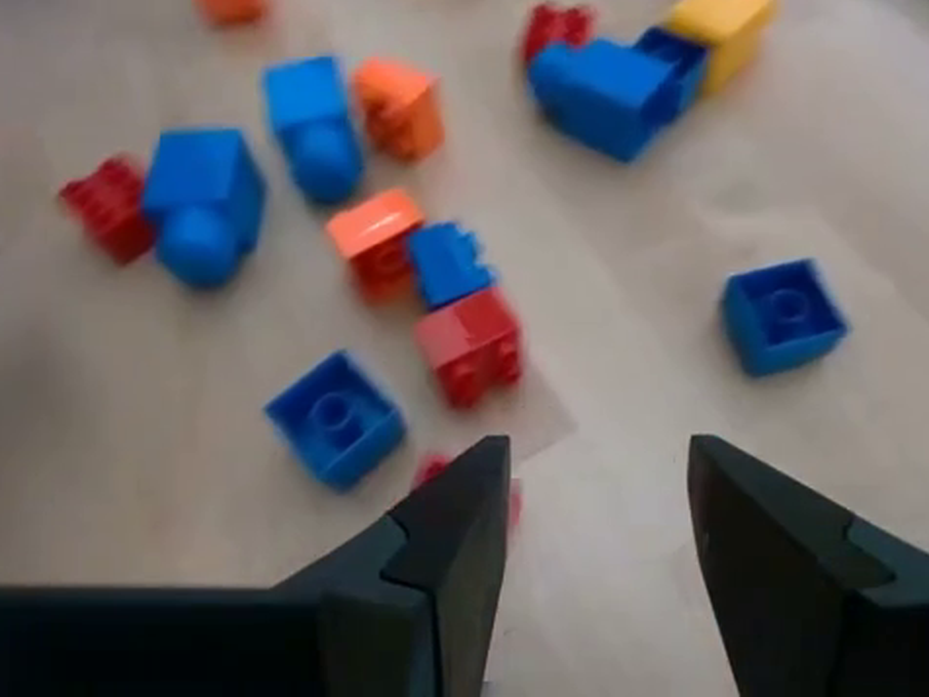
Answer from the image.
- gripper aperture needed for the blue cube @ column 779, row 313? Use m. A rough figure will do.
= 0.04
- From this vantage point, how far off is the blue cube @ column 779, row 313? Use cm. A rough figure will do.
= 23
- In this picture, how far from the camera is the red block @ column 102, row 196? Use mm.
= 248
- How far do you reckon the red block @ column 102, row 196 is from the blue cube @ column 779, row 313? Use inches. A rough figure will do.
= 10
